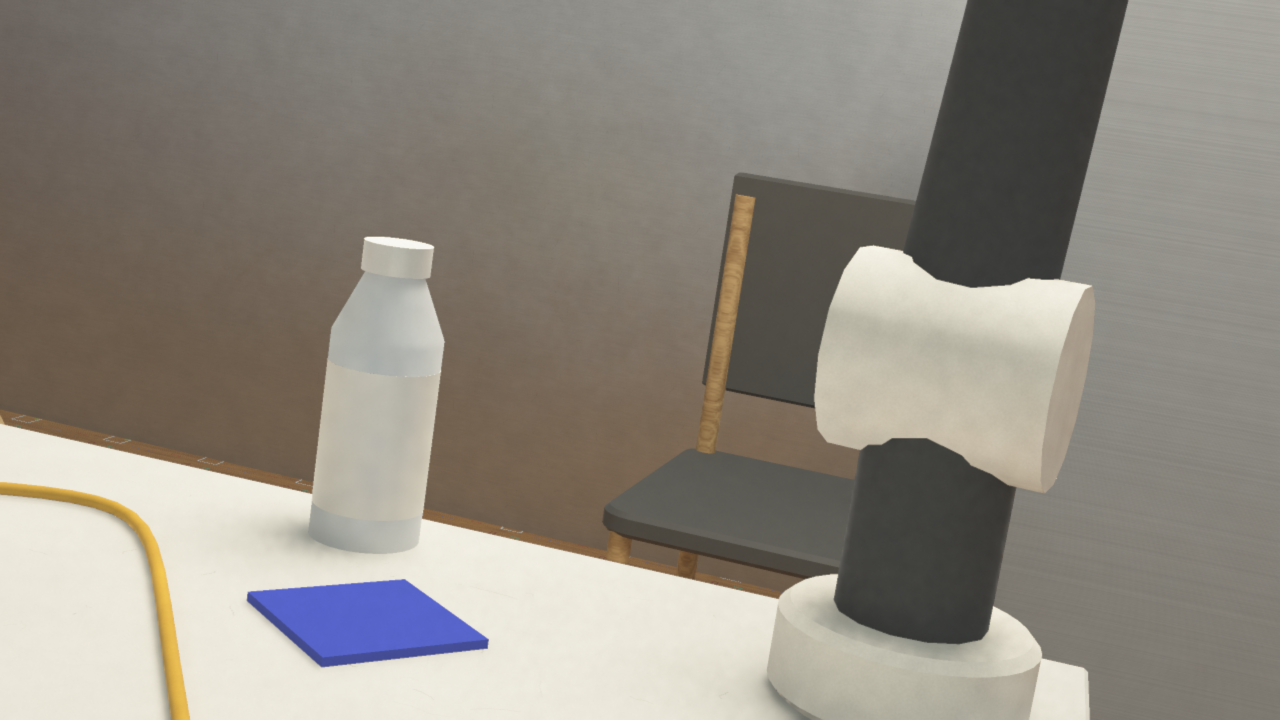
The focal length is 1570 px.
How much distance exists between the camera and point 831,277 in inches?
83.64

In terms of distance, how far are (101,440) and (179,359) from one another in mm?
255

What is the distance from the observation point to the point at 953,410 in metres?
0.54

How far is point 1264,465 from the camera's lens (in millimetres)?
2059

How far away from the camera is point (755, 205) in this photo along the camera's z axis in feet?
7.03

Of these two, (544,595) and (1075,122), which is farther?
(544,595)

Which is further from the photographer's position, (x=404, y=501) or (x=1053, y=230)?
(x=404, y=501)

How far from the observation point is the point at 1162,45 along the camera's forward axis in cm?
202.4

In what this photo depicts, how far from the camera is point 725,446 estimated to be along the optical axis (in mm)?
3136

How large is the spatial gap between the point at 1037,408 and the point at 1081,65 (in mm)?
129

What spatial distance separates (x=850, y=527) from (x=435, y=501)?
2.81m

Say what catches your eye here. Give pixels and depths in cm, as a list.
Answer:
- tile (365, 622): 59.1 cm

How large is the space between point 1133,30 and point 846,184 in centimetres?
100.5

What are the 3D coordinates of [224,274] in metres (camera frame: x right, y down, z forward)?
(-0.901, -0.185, 3.415)

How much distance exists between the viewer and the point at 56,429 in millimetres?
3530

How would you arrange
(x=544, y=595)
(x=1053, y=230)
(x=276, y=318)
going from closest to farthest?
(x=1053, y=230) < (x=544, y=595) < (x=276, y=318)

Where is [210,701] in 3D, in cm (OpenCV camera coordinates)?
(-14.0, 11.1, 51.2)

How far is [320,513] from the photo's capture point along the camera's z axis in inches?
27.01
